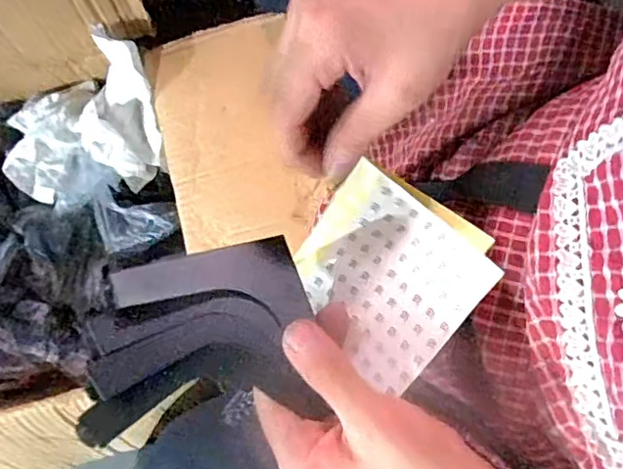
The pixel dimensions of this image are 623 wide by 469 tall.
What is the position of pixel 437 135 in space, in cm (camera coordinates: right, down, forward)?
(9.4, -7.3, 40.5)

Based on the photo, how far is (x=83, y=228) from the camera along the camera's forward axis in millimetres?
758

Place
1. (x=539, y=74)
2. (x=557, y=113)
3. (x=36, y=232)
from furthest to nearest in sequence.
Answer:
1. (x=36, y=232)
2. (x=539, y=74)
3. (x=557, y=113)

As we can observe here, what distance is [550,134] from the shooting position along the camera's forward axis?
1.053 feet

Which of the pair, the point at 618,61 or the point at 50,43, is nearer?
the point at 618,61

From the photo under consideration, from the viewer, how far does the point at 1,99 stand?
2.456ft

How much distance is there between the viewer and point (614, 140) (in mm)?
233

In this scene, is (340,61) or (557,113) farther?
(557,113)

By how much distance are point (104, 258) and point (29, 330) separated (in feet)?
0.420

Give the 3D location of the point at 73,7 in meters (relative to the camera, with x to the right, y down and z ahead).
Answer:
(-0.237, -0.229, 0.595)

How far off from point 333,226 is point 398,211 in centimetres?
4.7

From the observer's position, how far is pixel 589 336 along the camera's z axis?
244 mm

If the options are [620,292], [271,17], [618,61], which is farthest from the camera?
[271,17]

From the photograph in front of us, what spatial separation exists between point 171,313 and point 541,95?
0.471 meters

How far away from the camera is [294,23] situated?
0.253 metres

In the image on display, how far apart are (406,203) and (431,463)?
0.488ft

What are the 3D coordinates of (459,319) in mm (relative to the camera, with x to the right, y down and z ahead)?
(80, 46, 295)

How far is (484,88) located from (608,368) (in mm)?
229

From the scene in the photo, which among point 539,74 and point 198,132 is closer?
point 539,74

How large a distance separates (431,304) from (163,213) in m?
0.450

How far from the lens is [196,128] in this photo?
600mm

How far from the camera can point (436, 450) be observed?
0.262m

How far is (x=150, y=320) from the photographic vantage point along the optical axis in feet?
2.213
